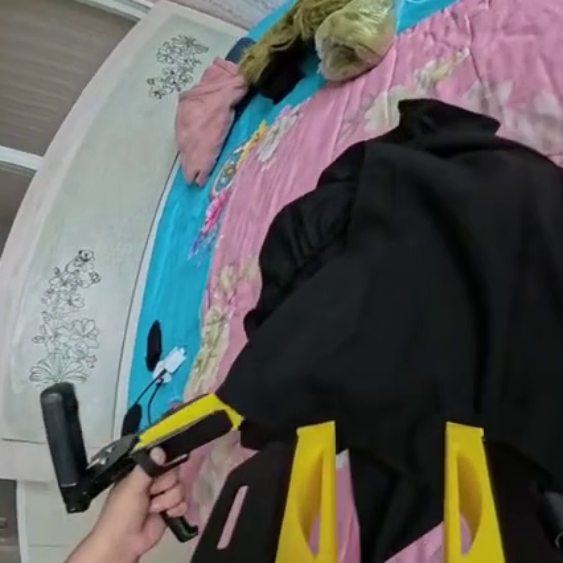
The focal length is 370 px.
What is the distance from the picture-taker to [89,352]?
106.7cm

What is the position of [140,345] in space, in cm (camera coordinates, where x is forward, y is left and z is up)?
(109.8, 42.3, -16.3)

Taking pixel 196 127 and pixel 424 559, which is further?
pixel 196 127

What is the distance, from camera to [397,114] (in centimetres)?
46.8

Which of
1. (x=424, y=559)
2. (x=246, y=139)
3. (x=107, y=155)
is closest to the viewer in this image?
(x=424, y=559)

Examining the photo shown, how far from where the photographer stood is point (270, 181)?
0.704 meters

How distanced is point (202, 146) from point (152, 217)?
315 mm

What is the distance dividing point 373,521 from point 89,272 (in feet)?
3.719

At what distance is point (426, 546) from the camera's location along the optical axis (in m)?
0.216

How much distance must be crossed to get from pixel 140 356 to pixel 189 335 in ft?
1.136

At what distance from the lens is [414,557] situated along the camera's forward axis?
0.721ft

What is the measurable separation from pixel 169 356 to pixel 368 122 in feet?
2.021

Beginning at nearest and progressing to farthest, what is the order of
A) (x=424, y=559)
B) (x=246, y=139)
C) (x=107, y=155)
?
1. (x=424, y=559)
2. (x=246, y=139)
3. (x=107, y=155)

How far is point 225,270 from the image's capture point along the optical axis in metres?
0.730

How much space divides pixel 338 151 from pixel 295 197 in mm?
95

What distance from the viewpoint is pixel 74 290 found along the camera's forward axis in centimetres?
109.9

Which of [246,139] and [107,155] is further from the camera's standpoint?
[107,155]

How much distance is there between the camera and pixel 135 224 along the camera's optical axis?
124.5cm

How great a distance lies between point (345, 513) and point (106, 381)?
0.973 meters

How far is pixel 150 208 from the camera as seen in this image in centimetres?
128.2

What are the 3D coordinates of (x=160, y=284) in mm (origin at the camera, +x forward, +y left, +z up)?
(1149, 364, 7)

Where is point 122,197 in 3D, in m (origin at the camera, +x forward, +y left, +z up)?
(1.245, 0.528, 0.304)
